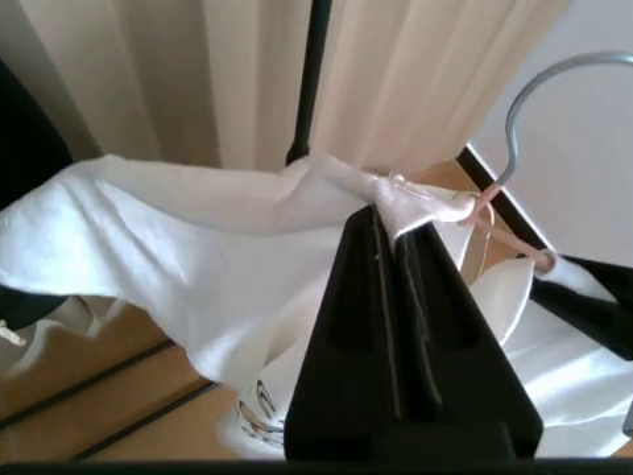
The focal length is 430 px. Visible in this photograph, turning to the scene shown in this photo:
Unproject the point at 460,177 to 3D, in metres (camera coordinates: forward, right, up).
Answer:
(1.644, 0.569, 0.237)

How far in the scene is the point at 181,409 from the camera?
117.3cm

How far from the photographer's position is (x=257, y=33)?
0.69 meters

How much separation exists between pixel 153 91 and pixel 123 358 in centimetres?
80.4

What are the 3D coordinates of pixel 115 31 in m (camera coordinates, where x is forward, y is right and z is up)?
(0.596, -0.269, 0.278)

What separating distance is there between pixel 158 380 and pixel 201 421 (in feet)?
0.53

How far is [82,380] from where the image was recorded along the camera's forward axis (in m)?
1.18

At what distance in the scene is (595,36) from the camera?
1107 millimetres

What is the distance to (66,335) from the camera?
1.23m

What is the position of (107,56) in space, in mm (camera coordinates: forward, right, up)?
(621, -290, 254)

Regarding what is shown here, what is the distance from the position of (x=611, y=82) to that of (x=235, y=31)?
1.10m

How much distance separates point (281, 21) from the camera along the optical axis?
2.239 feet

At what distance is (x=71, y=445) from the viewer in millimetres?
1108

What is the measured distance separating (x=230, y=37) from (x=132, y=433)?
994 millimetres

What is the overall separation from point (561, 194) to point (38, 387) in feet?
5.50

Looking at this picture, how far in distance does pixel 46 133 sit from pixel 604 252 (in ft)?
5.07

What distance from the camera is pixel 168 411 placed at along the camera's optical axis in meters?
1.16

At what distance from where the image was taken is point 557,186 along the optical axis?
4.687 ft
